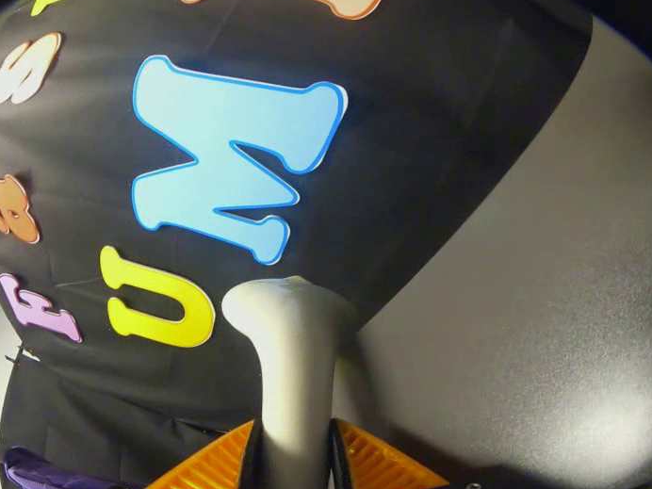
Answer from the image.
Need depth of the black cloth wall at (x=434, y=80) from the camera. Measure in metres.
0.336 m
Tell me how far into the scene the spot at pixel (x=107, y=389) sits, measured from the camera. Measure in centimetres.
78.9 cm
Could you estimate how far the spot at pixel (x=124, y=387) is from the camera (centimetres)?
77.0 cm
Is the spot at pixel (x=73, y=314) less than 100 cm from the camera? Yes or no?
yes
